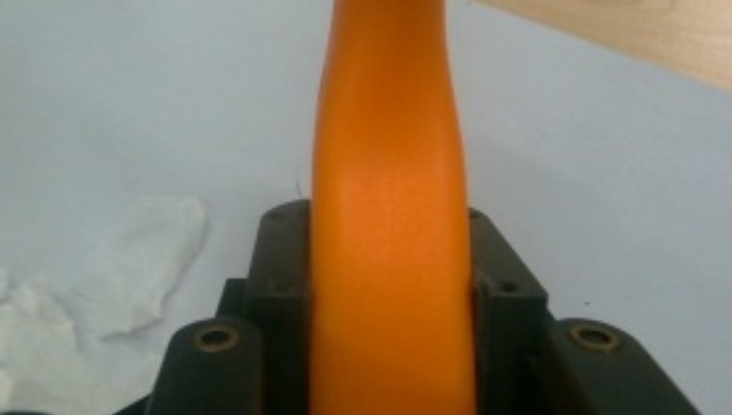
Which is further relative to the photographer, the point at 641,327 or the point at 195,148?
the point at 195,148

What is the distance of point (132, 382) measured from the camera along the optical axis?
175mm

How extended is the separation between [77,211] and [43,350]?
0.171ft

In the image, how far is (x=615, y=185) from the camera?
0.653 ft

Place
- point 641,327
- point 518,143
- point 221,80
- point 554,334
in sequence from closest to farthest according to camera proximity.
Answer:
point 554,334 < point 641,327 < point 518,143 < point 221,80

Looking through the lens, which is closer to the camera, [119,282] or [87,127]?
[119,282]

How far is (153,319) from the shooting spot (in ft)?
0.605

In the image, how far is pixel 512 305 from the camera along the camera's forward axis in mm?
78

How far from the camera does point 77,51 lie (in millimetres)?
242

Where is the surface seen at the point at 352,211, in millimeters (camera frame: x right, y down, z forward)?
(-2, 1, 85)

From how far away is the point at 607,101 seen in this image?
0.215 metres

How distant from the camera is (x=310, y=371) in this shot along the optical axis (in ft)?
0.257

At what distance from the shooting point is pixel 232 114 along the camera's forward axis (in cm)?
22.2

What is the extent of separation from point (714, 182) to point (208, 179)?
0.174 meters

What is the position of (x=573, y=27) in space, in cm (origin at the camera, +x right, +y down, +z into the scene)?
(9.0, -7.8, 25.7)

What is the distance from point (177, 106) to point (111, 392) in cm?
11.2

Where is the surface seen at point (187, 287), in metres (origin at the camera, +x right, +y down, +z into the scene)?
(-0.061, 0.027, 0.189)

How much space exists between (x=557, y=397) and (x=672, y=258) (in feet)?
0.458

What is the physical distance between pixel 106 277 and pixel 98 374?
3.4 centimetres

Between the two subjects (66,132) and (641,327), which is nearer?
(641,327)

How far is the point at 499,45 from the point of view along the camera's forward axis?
229 mm

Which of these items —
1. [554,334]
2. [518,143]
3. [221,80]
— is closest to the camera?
[554,334]

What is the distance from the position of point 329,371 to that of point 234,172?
0.144 meters
